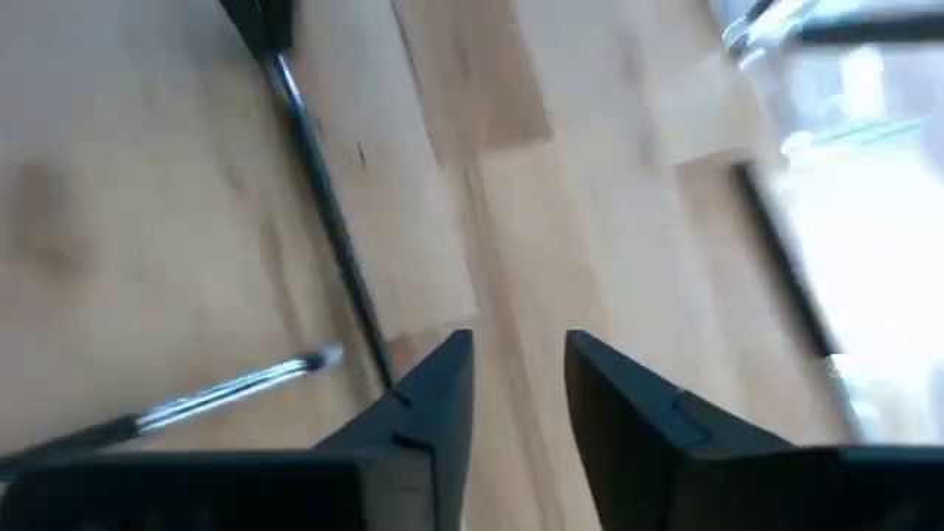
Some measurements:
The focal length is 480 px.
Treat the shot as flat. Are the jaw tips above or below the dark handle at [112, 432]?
In the shot, the jaw tips are above the dark handle at [112, 432].
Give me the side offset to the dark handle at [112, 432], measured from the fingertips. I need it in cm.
It's 10.9 centimeters to the left.
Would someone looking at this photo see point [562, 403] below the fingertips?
Yes.
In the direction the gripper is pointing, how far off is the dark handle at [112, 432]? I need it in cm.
About 0.7 centimeters.
